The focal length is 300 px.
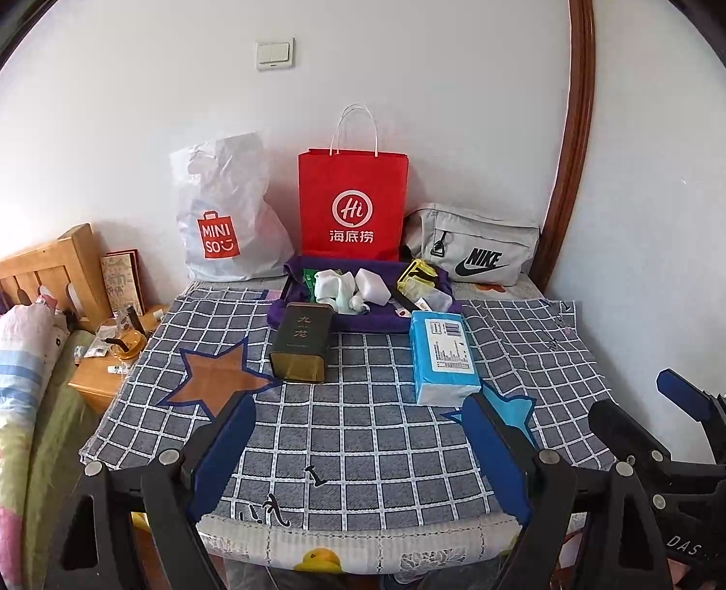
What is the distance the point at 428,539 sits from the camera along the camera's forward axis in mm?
245

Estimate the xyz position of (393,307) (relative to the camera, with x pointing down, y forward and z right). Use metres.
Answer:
(0.025, 0.593, 0.061)

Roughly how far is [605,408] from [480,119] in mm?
752

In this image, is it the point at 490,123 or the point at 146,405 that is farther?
the point at 490,123

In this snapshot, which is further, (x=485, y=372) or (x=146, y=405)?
(x=485, y=372)

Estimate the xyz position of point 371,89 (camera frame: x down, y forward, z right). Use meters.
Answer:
(-0.485, 0.578, 0.022)

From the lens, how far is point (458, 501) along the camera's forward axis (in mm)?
280

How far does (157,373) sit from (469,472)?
494mm

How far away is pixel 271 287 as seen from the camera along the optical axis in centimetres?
62.6

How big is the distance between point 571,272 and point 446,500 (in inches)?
29.41

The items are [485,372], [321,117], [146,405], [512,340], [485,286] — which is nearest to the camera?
[146,405]

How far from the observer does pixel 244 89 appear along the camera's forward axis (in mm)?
542

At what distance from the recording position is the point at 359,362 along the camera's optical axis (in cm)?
47.2

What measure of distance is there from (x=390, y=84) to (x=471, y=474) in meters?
0.777

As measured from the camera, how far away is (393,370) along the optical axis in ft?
1.511

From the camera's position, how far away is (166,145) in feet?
1.913

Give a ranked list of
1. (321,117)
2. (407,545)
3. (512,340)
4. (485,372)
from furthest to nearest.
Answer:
1. (321,117)
2. (512,340)
3. (485,372)
4. (407,545)

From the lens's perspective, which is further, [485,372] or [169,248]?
[169,248]

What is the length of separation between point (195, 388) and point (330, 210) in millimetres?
442

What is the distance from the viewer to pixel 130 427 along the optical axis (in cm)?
30.0

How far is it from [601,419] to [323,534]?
0.969ft

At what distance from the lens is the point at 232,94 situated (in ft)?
1.787

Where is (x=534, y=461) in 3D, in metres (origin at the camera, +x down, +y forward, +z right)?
(0.048, 0.066, 0.051)
